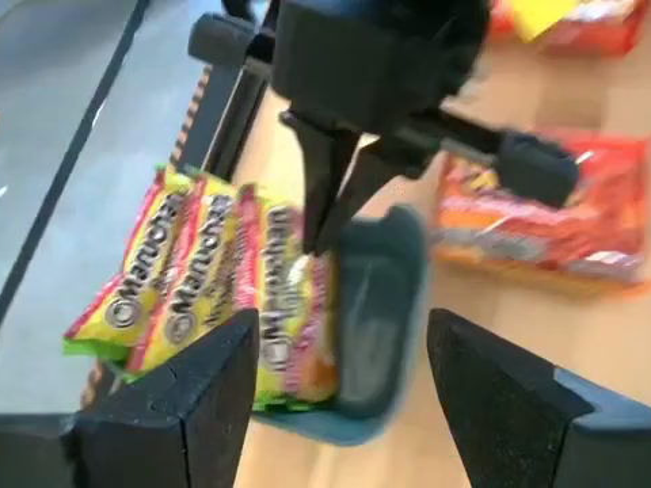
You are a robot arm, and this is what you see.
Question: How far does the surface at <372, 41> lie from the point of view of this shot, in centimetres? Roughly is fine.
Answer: 15cm.

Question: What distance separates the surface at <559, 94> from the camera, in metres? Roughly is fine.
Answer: 0.36m.

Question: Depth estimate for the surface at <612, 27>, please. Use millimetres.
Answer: 341mm.

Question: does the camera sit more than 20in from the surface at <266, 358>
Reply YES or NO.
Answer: NO.

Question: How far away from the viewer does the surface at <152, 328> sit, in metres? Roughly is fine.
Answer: 0.26m.

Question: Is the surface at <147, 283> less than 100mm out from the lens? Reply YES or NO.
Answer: NO.

